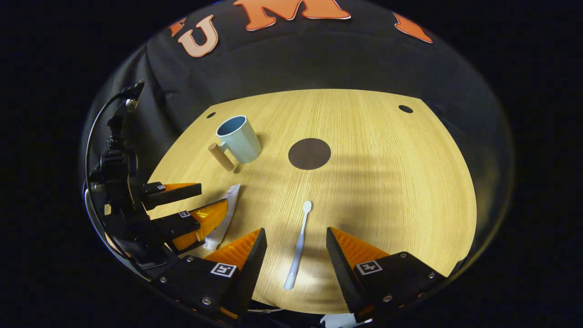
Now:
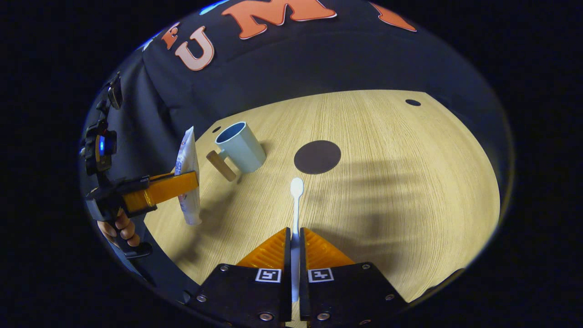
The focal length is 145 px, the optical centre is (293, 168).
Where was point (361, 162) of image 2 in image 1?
[348, 163]
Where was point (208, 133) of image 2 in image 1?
[202, 117]
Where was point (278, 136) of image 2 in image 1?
[274, 129]
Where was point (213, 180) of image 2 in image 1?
[210, 167]
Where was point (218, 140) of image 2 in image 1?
[219, 133]
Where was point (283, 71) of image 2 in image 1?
[283, 63]
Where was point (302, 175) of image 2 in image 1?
[295, 169]
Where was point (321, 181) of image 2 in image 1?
[312, 177]
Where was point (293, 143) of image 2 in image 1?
[287, 137]
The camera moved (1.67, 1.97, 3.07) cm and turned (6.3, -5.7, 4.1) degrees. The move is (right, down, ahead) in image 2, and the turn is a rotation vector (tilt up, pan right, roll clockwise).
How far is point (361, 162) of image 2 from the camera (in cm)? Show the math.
In image 1: (348, 163)
Lens distortion: small
With the camera's turn undone = (348, 163) rotated by (-6.3, 5.7, -4.1) degrees = (365, 174)
Shift in y = 174 - 162 = 12 px
Pixels from centre = 174 - 168 = 6 px
Depth = (focal length * move down - pixels from centre * move ahead) / shift = (145 * 1.97 - 6 * 3.07) / 12 = (285.65 - 18.42) / 12 = 267.23 / 12 = 22.3 cm
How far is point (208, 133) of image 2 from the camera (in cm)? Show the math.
In image 1: (202, 117)
Lens distortion: too large to triangulate
Depth ≈ 62.0 cm
